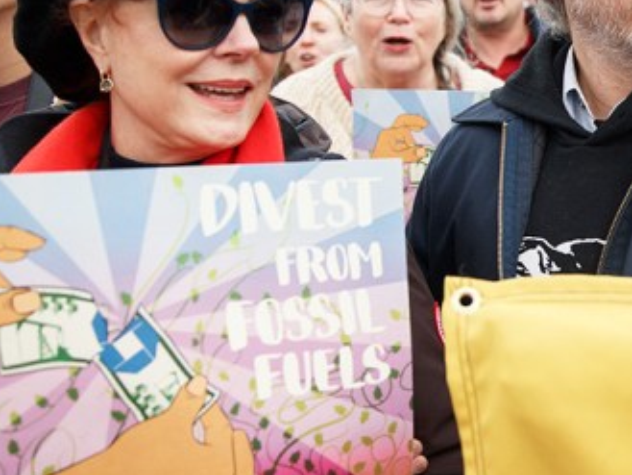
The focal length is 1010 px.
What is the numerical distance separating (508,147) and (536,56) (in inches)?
11.0

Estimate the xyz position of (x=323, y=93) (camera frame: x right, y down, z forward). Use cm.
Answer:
(3, -61, 426)

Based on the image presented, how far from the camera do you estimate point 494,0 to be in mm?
4951

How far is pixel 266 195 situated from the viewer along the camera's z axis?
1451 millimetres

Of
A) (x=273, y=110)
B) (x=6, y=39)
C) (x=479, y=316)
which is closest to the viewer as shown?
(x=479, y=316)

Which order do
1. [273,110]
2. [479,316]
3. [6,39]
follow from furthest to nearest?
[6,39] → [273,110] → [479,316]

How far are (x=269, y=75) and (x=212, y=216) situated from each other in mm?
477

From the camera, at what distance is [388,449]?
1.50 meters

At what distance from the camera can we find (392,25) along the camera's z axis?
12.9 ft

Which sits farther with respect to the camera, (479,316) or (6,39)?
(6,39)

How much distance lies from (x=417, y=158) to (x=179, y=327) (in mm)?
1854

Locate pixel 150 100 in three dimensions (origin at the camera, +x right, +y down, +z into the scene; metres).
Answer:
(-0.29, -0.24, 1.77)

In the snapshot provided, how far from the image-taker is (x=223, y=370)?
4.67 feet

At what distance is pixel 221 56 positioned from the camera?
1.73m

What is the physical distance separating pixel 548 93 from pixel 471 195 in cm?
29

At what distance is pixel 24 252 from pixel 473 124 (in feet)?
4.28

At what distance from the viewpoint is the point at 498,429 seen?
1.36 m

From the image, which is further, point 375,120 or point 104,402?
point 375,120

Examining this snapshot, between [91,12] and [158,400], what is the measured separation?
781 mm

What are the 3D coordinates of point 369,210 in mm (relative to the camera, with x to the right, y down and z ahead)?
(80, -40, 1485)

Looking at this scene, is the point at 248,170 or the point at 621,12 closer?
the point at 248,170

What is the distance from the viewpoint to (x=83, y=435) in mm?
1388

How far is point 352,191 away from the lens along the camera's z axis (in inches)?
58.3
